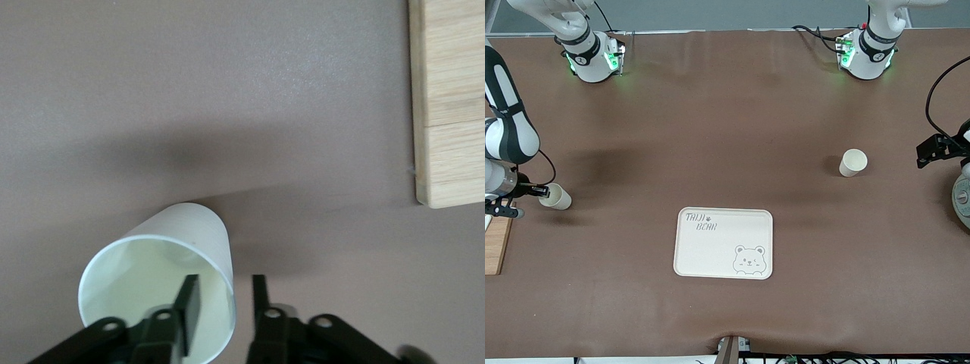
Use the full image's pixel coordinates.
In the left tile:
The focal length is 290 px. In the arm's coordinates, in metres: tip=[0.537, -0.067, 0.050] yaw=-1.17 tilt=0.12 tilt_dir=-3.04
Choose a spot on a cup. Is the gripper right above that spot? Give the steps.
Cup: pixel (163, 292)
Going straight down, the gripper lands at: (224, 290)
Offset right in the image ≈ -0.042 m
Offset up in the image ≈ -0.018 m
Image right, in the arm's axes = (cos(yaw), sin(yaw)) = (cos(-1.17), sin(-1.17)) = (0.390, -0.921)
Image up, in the arm's axes = (-sin(yaw), cos(yaw)) = (0.921, 0.390)
Move = offset right × image right + offset up × image up = -0.042 × (0.390, -0.921) + (-0.018) × (0.921, 0.390) = (-0.033, 0.032) m
New position = tip + move = (0.537, -0.067) + (-0.033, 0.032) = (0.504, -0.035) m
Distance to move = √((-0.033)² + 0.032²) = 0.046 m
Lined up (within 0.02 m)? 0.046 ≥ 0.02, so no
